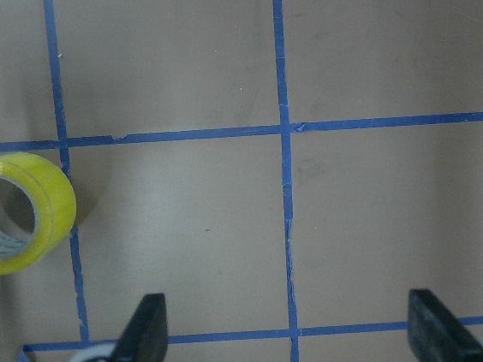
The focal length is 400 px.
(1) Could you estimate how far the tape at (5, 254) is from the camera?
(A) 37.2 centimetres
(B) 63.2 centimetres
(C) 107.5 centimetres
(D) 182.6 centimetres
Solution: A
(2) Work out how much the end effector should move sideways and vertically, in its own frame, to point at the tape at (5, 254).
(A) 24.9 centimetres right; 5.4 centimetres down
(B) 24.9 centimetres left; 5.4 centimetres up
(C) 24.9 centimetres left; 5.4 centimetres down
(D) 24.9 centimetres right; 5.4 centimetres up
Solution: C
